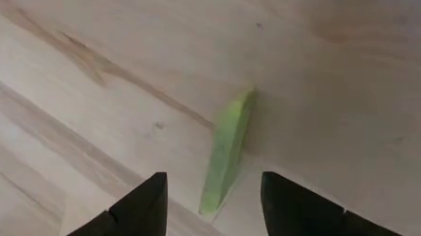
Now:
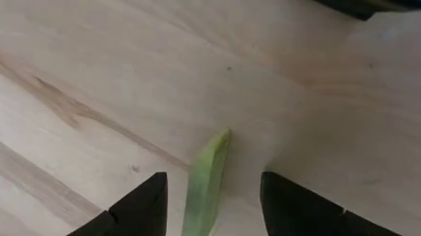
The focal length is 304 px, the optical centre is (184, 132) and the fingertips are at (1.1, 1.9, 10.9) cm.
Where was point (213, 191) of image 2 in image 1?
[235, 149]
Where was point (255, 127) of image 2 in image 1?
[281, 85]
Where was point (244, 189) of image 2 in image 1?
[266, 148]
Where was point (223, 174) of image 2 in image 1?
[246, 133]
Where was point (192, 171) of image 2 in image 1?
[216, 129]
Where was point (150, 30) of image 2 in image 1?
out of view
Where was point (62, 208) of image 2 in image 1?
[84, 164]
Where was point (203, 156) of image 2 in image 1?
[227, 115]
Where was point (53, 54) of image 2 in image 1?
[82, 10]
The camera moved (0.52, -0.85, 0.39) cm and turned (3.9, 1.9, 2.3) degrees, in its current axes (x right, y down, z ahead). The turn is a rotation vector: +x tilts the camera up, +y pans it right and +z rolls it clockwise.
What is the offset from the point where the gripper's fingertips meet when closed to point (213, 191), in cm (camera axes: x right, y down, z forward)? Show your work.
In image 1: (235, 149)
Lens distortion: small
Corrected for the turn = (235, 149) rotated by (-3.9, -1.9, -2.3) degrees = (226, 168)
Disparity in y = 168 - 191 = -23 px
Pixels from centre = 168 - 132 = 36 px
Depth = (focal length × move down - pixels from centre × move ahead) / disparity = (304 × (-0.85) - 36 × 0.39) / (-23) = (-258.4 - 14.04) / (-23) = -272.44 / (-23) = 11.8 cm
Right of the camera = (x - centre x) × depth / focal length = (213 - 184) × 11.8 / 304 = 1.1 cm
Down from the camera = (y - centre y) × depth / focal length = (191 - 132) × 11.8 / 304 = 2.3 cm
From the fingertips = (right, down, depth) - fingertips = (1.1, 2.3, 11.8) - (1.1, 1.9, 10.9) = (0.0, 0.4, 0.9) cm
If I closed now, would that point be between the fingertips? maybe
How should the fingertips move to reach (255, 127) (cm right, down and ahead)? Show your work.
In image 1: (281, 85)
Lens distortion: small
Corrected for the turn = (281, 85) rotated by (-3.9, -1.9, -2.3) degrees = (268, 103)
Disparity in y = 103 - 127 = -24 px
Pixels from centre = 103 - 132 = -29 px
Depth = (focal length × move down - pixels from centre × move ahead) / disparity = (304 × (-0.85) - (-29) × 0.39) / (-24) = (-258.4 - (-11.31)) / (-24) = -247.09 / (-24) = 10.3 cm
Right of the camera = (x - centre x) × depth / focal length = (255 - 184) × 10.3 / 304 = 2.4 cm
Down from the camera = (y - centre y) × depth / focal length = (127 - 132) × 10.3 / 304 = -0.2 cm
From the fingertips = (right, down, depth) - fingertips = (2.4, -0.2, 10.3) - (1.1, 1.9, 10.9) = (1.3, -2.1, -0.6) cm
If I closed now, would that point be between the fingertips? no
